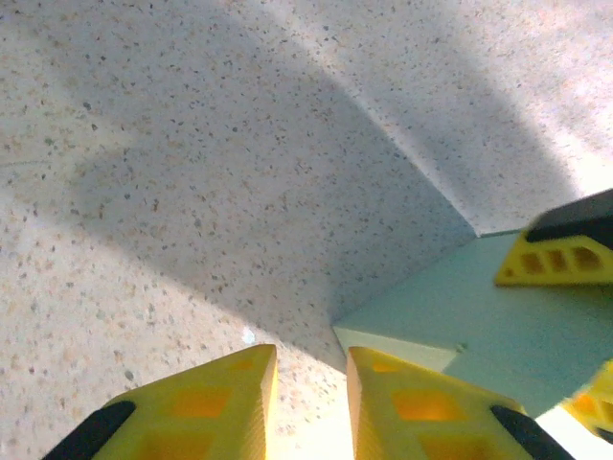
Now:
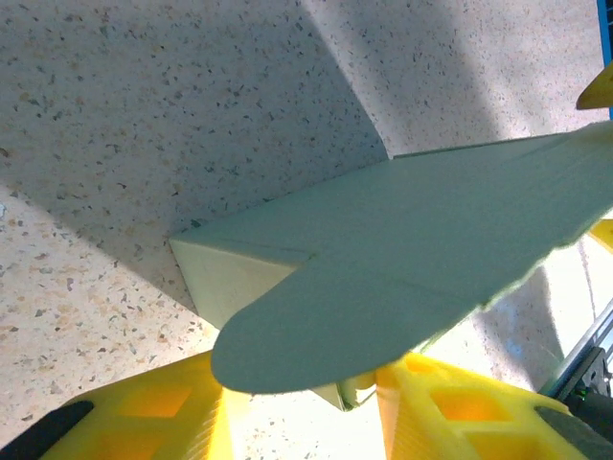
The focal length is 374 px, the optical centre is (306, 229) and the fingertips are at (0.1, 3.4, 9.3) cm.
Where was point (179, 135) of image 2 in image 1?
[337, 261]
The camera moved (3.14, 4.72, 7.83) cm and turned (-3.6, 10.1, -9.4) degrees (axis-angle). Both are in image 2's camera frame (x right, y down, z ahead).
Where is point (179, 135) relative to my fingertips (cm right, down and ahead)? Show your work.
In image 1: (337, 261)
Lens distortion: small
Without the rotation = (337, 261) rotated by (3.6, -10.1, 9.4) degrees = (267, 237)
Parallax in y = 237 - 135 = 102 px
Pixels from centre = 237 - 229 = 8 px
Depth = (focal length * move down - pixels from centre * move ahead) / parallax = (374 * 4.72 - 8 * 7.83) / 102 = (1765.28 - 62.64) / 102 = 1702.64 / 102 = 16.7 cm
Right of the camera = (x - centre x) * depth / focal length = (179 - 306) * 16.7 / 374 = -5.7 cm
Down from the camera = (y - centre y) * depth / focal length = (135 - 229) * 16.7 / 374 = -4.2 cm
Offset = (right, down, depth) - fingertips = (-5.7, -4.2, 16.7) - (0.1, 3.4, 9.3) = (-5.8, -7.6, 7.4) cm
Between the fingers? no
